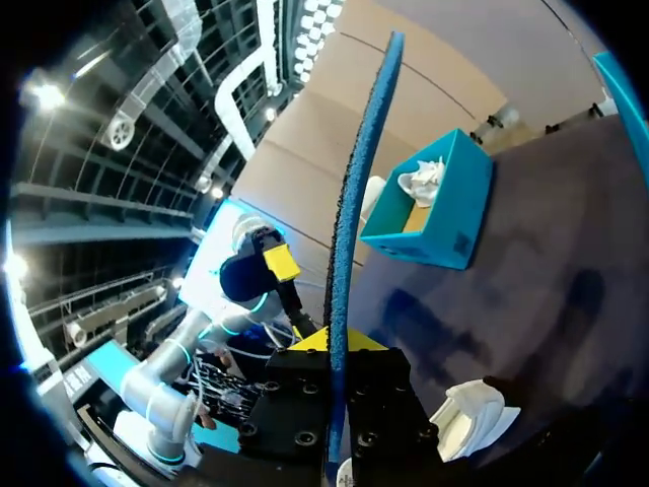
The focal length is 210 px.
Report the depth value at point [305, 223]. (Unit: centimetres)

Roughly 202.5 cm from the viewpoint.

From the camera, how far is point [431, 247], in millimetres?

Approximately 386 mm.

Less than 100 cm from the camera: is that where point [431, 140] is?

no

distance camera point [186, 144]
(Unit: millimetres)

Point [186, 144] sits about 3348 mm away.

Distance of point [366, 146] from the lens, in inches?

Around 2.6 in.

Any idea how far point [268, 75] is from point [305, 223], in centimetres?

Around 459.1 cm, point to point.

